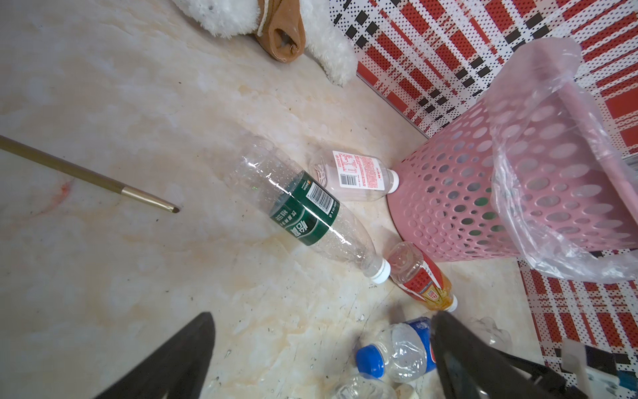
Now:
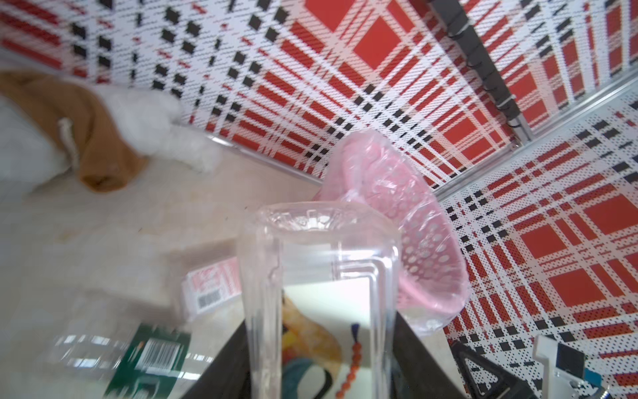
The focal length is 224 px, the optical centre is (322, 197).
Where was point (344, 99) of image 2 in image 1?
[495, 33]
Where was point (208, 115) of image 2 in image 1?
[342, 35]
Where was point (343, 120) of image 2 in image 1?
[482, 61]
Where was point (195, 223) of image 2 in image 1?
[328, 123]
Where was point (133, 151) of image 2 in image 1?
[303, 27]
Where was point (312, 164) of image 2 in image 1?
[422, 114]
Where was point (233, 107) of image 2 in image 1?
[369, 28]
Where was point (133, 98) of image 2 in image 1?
out of view
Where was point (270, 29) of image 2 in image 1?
out of view
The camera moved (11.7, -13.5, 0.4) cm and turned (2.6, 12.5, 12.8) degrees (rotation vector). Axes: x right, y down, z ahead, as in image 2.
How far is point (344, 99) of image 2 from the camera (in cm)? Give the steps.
In image 1: (495, 33)
Lens distortion: small, but non-square pixels can throw off triangulation
Depth by eye ≈ 51.9 cm
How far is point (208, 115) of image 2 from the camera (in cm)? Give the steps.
In image 1: (342, 35)
Lens distortion: small, but non-square pixels can throw off triangulation
Depth by eye ≈ 50.7 cm
